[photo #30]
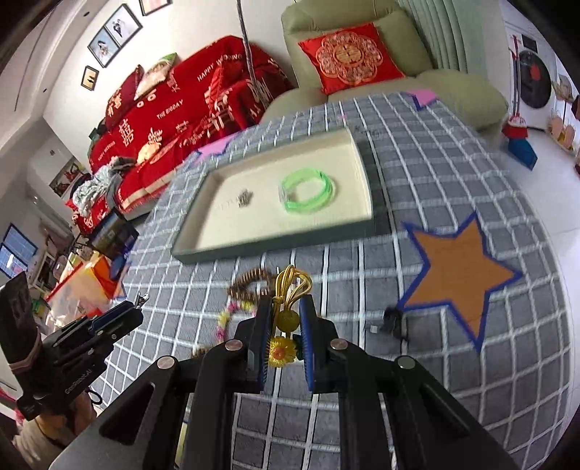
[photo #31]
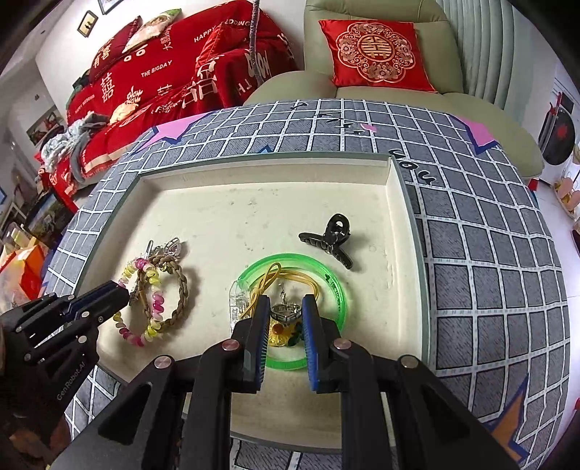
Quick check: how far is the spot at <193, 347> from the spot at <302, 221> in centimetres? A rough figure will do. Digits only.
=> 13
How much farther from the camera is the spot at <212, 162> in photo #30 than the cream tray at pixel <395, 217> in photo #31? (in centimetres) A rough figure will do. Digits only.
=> 36
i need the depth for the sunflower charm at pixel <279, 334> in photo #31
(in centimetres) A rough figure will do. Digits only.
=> 13
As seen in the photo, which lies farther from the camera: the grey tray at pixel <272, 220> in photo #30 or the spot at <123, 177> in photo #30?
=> spot at <123, 177> in photo #30
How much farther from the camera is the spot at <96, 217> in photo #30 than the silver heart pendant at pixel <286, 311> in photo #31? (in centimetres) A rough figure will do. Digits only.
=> 159
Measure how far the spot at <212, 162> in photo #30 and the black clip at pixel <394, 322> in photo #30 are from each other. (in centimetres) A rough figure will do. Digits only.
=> 53
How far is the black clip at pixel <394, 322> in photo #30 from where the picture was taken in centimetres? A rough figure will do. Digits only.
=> 17
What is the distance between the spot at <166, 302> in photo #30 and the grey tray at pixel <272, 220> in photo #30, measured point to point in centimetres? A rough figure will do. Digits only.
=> 21
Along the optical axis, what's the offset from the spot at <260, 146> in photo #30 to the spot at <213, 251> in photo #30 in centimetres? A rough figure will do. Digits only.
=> -18
